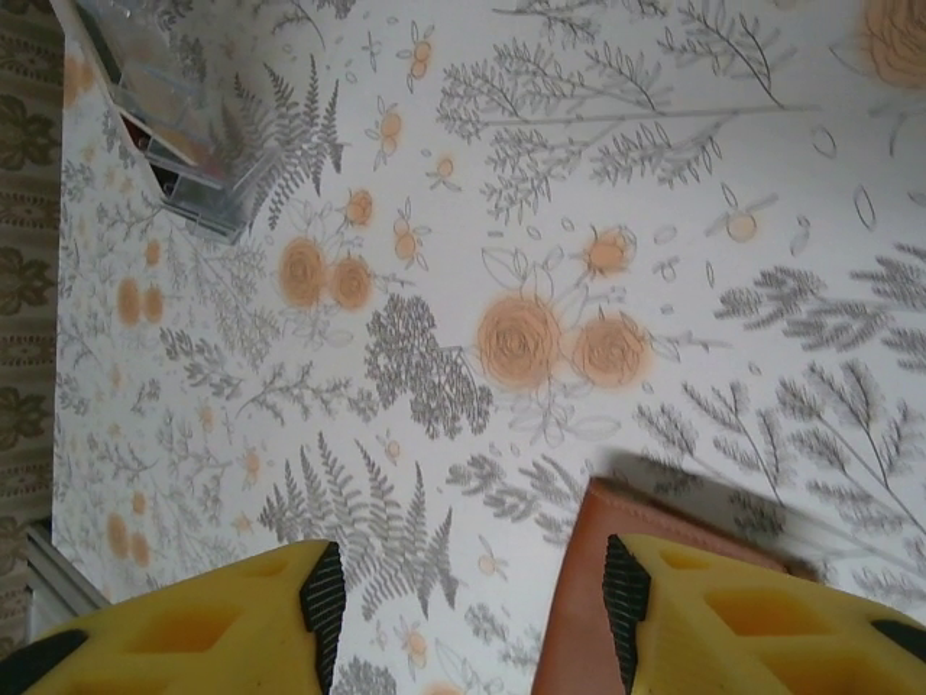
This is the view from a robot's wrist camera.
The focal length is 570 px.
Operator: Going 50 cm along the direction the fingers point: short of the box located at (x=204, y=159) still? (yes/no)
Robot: no
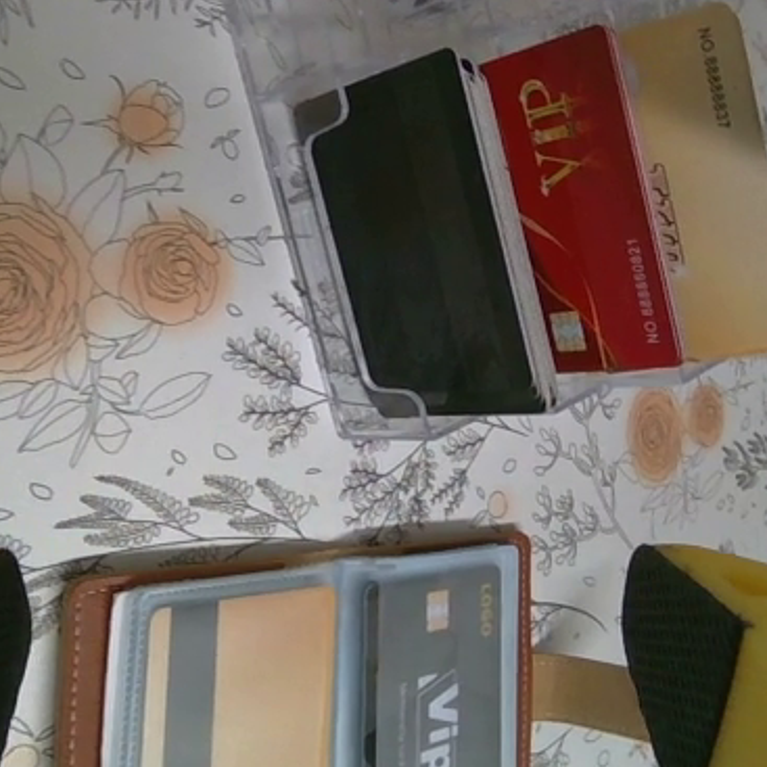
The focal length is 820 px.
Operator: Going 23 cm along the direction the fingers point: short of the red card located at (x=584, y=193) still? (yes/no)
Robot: no
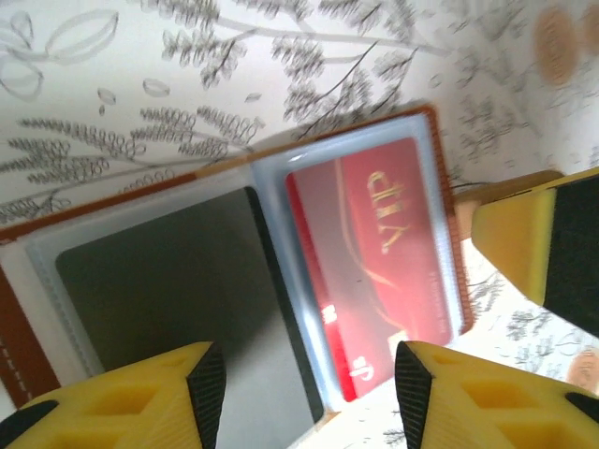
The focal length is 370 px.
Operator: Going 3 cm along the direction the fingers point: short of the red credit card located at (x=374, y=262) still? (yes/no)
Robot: yes
